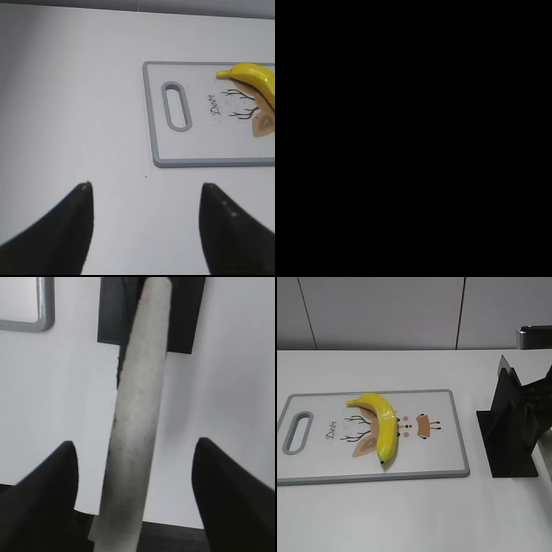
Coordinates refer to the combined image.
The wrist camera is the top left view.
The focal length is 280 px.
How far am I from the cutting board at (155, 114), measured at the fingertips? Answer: approximately 0.332 meters
